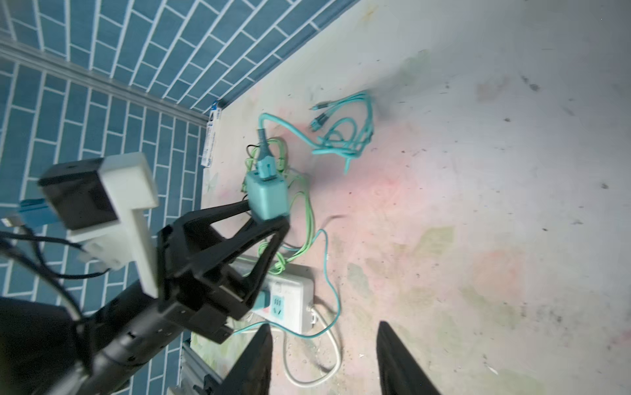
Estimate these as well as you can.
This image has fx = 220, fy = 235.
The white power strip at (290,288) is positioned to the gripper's left.
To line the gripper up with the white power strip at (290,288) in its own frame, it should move 4.8 cm to the left and 19.5 cm down.
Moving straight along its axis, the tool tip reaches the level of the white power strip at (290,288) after 21.3 cm.
